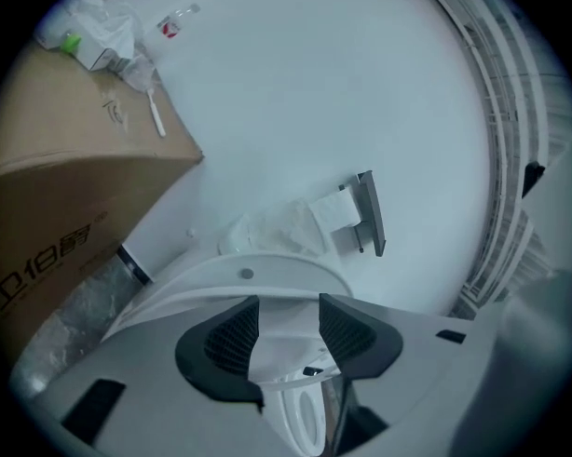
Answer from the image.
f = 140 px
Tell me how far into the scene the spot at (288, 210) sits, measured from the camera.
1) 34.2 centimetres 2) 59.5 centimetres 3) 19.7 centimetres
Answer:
3
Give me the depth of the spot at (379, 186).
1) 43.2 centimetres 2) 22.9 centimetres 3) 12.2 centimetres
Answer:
1
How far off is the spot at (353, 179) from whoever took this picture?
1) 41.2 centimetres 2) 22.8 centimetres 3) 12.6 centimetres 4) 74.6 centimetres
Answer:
1
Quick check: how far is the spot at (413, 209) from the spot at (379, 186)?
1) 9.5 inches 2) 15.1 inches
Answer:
1
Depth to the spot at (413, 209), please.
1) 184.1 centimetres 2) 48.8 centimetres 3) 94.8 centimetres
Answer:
2
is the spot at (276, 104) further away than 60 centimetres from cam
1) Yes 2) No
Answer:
2
